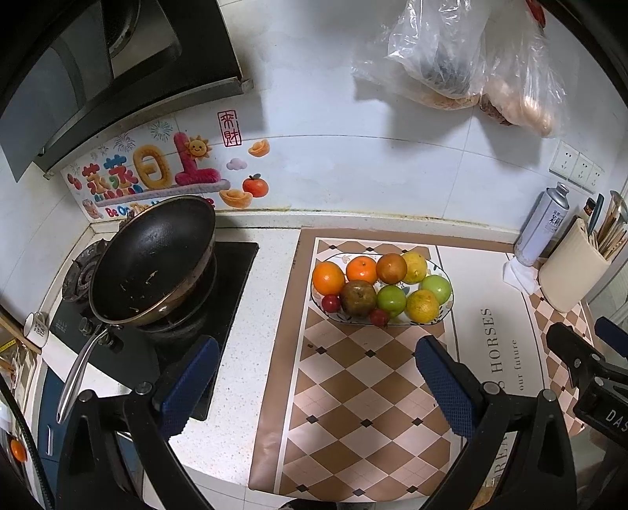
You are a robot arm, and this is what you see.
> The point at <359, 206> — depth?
0.540 meters.
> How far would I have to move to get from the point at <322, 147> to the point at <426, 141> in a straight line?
0.206 meters.
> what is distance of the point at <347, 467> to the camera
0.265 meters.
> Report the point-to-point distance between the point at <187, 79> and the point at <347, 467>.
0.643 meters.
